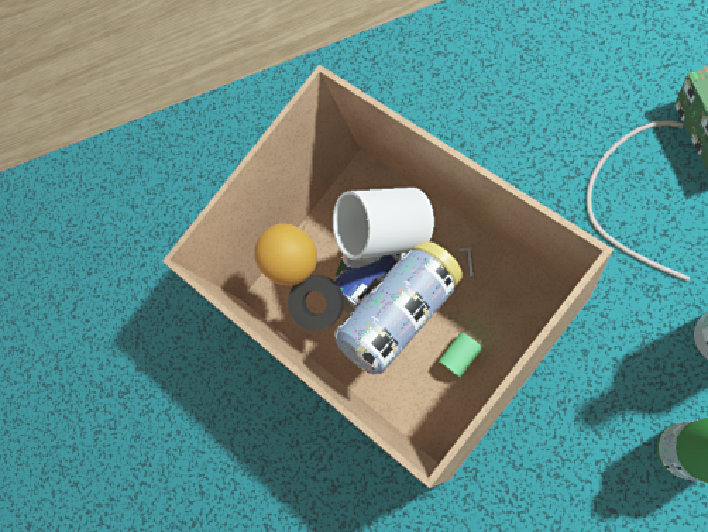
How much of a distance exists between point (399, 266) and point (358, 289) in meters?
0.11

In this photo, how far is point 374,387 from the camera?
906 mm

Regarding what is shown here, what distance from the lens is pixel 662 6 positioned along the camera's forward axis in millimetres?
959

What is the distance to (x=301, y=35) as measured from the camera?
1.91 metres

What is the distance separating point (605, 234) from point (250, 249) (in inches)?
18.83

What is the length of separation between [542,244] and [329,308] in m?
0.27

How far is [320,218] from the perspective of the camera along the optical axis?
992mm

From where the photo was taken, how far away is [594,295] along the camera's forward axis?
34.43 inches

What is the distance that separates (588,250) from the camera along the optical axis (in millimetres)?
700

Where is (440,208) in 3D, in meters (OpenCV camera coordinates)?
(0.124, -0.082, 0.953)

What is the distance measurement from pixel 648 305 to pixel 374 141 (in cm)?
41.7

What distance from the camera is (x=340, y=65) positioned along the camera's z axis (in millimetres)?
1057

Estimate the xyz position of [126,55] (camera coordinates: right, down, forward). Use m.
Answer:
(-0.690, -0.636, 2.034)

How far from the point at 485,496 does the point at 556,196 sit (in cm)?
41.2

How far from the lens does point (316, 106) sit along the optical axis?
843 millimetres

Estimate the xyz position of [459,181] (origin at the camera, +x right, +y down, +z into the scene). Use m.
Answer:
(0.126, -0.101, 0.803)

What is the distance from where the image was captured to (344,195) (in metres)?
0.77
